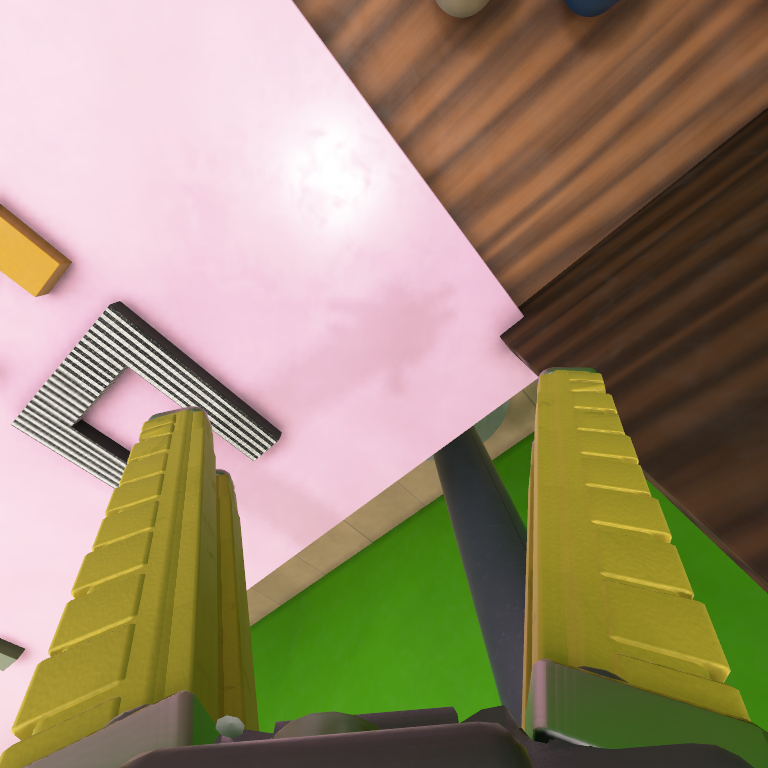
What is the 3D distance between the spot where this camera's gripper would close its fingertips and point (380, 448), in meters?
0.412

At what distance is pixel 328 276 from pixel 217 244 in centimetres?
13.1

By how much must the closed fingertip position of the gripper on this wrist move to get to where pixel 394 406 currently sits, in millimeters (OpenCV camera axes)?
(18, 12, 375)

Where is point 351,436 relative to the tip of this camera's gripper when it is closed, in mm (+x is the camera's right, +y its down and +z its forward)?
(-45, 58, 393)

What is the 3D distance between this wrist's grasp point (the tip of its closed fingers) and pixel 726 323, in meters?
0.282

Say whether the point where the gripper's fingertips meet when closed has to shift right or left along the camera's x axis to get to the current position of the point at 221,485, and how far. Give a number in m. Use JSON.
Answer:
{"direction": "left", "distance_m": 0.060}

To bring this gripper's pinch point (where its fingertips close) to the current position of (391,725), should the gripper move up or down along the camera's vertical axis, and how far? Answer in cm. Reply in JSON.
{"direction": "down", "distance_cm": 2.5}

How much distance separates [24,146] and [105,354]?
0.223 m

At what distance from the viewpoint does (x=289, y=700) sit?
139.2 cm

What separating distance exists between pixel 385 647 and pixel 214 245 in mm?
1377

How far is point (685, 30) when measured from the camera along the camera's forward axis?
384 mm

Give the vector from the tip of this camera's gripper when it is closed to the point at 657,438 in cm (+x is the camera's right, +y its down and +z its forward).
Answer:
(18.2, 1.6, 9.2)

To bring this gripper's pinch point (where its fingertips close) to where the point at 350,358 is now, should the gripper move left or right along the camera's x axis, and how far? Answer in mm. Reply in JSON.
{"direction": "left", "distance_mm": 42}

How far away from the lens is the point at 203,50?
1.141 feet

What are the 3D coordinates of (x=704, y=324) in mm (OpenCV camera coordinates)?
(241, -45, 273)

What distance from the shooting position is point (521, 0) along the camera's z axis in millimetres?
368

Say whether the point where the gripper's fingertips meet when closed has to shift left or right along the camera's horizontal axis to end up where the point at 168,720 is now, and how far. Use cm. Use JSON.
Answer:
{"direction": "left", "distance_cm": 2.5}

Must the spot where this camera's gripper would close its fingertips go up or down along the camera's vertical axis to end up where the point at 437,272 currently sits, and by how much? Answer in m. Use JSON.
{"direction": "up", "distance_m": 0.156}

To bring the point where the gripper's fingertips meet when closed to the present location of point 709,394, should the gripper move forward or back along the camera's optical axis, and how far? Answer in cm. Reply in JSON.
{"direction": "forward", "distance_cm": 8.8}

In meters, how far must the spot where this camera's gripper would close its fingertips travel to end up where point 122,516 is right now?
0.085
